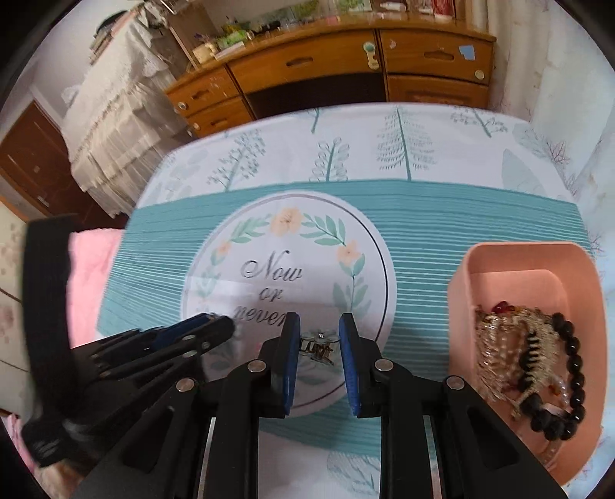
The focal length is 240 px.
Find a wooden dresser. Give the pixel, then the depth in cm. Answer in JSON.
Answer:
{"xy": [346, 73], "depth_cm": 55.1}

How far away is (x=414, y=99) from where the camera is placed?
0.570m

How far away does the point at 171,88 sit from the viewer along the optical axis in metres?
0.610

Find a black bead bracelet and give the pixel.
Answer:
(574, 382)

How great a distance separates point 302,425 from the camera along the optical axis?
0.142 meters

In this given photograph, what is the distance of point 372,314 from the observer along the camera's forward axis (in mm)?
164

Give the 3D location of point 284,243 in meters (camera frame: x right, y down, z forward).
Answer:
(-0.030, -0.018, 0.209)

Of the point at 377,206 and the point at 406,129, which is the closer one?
the point at 377,206

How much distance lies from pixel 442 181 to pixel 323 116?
0.189 metres

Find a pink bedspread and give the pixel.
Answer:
(88, 268)

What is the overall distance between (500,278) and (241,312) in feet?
0.706

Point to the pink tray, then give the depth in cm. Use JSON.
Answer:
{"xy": [480, 265], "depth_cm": 13.8}

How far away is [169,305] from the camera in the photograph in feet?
0.720

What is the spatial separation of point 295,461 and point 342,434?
4.5cm

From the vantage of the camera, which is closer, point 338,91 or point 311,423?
point 311,423

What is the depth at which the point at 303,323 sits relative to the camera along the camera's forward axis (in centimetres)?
17.5

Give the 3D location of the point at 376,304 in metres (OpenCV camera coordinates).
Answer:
(0.043, 0.029, 0.166)

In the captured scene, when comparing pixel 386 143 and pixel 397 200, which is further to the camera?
pixel 386 143

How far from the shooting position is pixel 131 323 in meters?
0.230

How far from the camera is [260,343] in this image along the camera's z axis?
177 mm

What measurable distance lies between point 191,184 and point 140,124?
86.4cm
